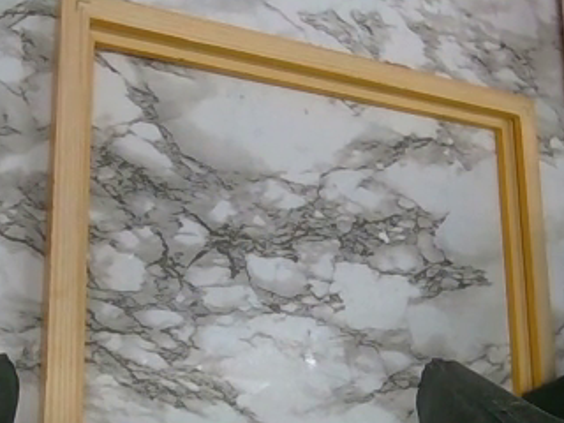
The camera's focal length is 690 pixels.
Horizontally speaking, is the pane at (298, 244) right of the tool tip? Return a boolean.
true
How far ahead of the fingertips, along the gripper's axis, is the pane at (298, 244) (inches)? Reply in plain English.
Along the tool axis, the pane at (298, 244) sits beyond the tool tip by 8.2 in.
